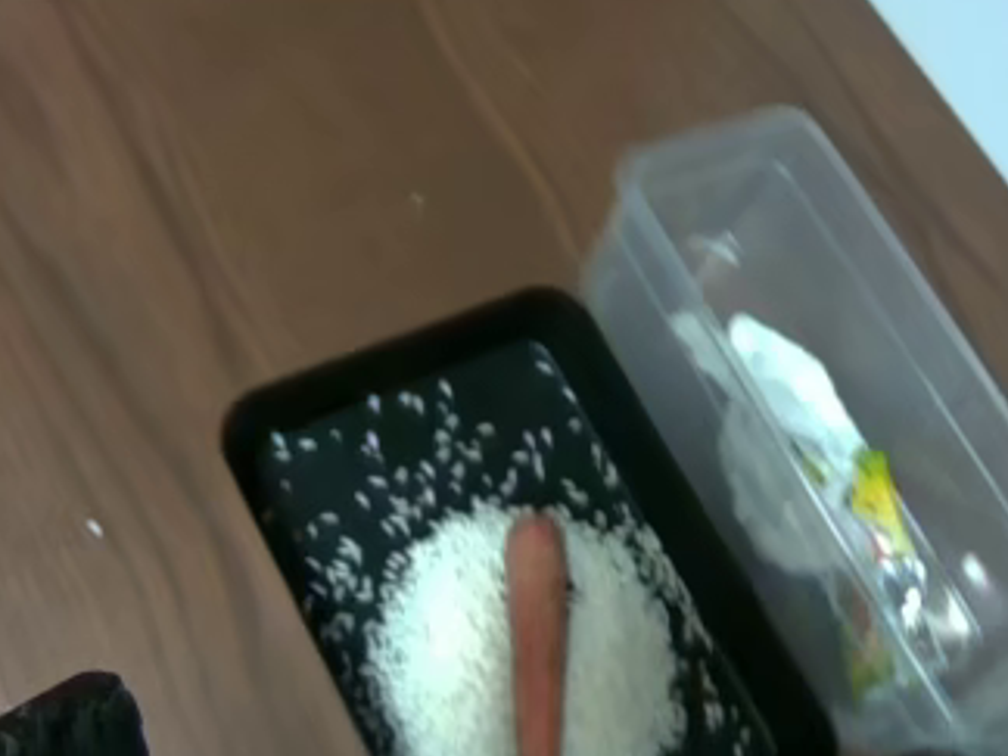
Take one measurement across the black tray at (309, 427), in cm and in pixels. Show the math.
Real size ≈ 19.0 cm
Edge pixels: (349, 713), (714, 530)
Size in pixels = √((714 - 349)² + (713 - 530)²) = 408 px
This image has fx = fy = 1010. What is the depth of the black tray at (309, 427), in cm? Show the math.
Distance = focal length · real size / size in pixels = 1010 · 19.0 / 408 = 47.0 cm
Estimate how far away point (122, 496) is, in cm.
43.4
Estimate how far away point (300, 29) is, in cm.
57.2
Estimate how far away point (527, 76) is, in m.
0.616
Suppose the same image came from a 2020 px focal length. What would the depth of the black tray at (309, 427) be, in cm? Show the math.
Distance = focal length · real size / size in pixels = 2020 · 19.0 / 408 = 94.1 cm
